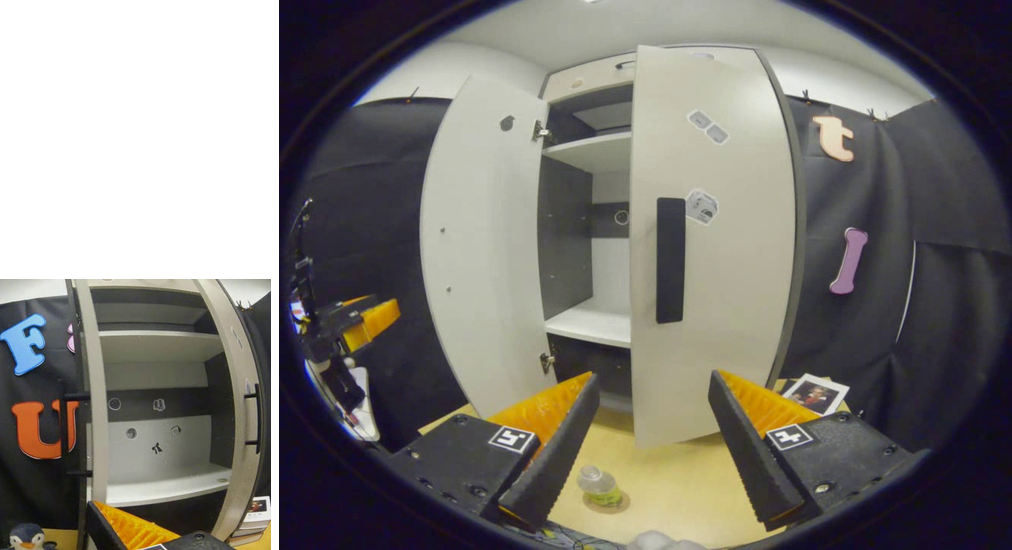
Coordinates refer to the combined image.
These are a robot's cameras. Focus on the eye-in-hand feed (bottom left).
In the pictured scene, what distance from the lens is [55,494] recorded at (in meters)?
0.893

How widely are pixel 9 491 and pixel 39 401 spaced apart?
53.1 centimetres

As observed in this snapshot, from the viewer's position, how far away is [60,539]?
793 millimetres

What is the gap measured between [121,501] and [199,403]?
49.8 cm

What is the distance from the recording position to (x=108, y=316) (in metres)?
0.632

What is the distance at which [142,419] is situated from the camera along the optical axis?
0.715 meters

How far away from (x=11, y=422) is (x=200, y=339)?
0.852 m

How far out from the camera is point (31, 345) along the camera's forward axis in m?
0.856

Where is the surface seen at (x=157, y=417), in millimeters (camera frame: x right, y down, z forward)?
(78, 14, 730)

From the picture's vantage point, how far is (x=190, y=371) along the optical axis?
774 mm

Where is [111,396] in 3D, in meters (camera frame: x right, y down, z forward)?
(-0.078, -0.066, 0.686)

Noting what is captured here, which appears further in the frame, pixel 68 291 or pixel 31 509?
pixel 31 509

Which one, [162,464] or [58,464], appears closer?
[162,464]

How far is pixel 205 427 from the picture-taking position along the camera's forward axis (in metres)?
0.790

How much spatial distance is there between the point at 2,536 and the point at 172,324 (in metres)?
1.423

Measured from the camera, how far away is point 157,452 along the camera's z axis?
732 mm

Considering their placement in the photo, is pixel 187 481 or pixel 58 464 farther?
pixel 58 464
